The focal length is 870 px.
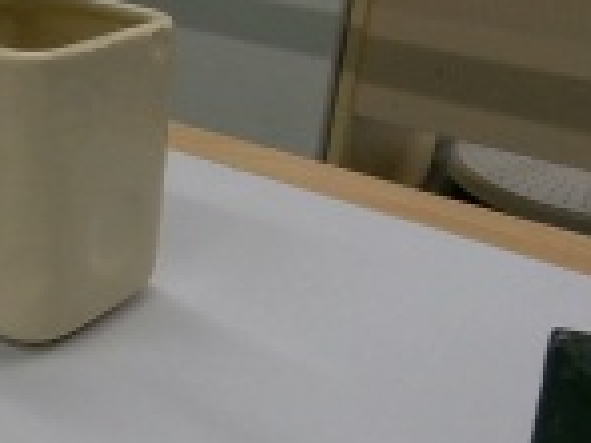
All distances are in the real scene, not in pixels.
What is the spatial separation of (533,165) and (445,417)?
5.997 ft

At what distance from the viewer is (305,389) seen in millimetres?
302

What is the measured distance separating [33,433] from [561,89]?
1.303 m

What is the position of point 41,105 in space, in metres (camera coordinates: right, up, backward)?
(-0.075, 0.035, -0.255)

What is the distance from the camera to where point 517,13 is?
1.437 meters

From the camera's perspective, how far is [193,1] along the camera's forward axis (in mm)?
1635

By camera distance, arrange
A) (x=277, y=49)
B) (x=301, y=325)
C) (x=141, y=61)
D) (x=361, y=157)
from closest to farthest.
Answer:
(x=141, y=61), (x=301, y=325), (x=277, y=49), (x=361, y=157)

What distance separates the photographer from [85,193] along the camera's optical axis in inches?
11.10

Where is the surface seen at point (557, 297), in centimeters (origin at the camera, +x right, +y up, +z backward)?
(10.5, -3.3, -39.1)

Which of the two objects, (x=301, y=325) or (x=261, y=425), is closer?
(x=261, y=425)

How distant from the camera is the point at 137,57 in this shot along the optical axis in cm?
28.6

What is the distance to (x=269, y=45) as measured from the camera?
160.1cm

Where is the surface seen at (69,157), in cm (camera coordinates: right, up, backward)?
(-7.1, 2.1, -26.9)

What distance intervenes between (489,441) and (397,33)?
129.6 centimetres

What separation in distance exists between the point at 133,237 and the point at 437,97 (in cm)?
127.2

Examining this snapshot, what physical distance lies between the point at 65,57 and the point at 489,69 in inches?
50.82

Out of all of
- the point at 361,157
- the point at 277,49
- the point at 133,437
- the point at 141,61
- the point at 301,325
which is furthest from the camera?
the point at 361,157

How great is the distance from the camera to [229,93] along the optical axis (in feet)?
5.481

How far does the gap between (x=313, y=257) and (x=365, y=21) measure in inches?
47.34

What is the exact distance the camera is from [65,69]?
0.844ft

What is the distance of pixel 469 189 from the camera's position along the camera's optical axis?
2012 mm

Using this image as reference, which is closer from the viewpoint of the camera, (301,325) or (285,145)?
(301,325)
